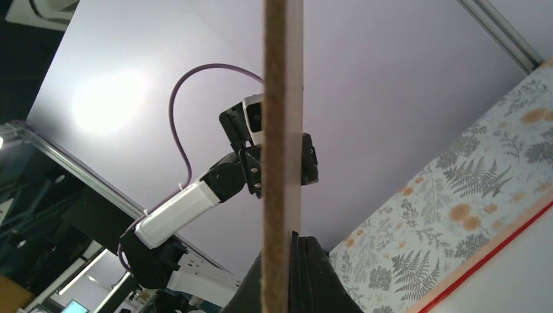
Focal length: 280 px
Report the depth value at the spot at (476,60). Give it in mm.
676 millimeters
How far away does the spot at (139,267) sit from the point where this was shot in mm?
520 millimeters
whether the spot at (41,244) is farther from the viewer than the spot at (78,90)
Return a boolean.
true
What's the camera depth reading for the spot at (364,152) in mm?
772 millimeters
So how far away from us is the spot at (132,177) in this picture in mm?
855 millimeters
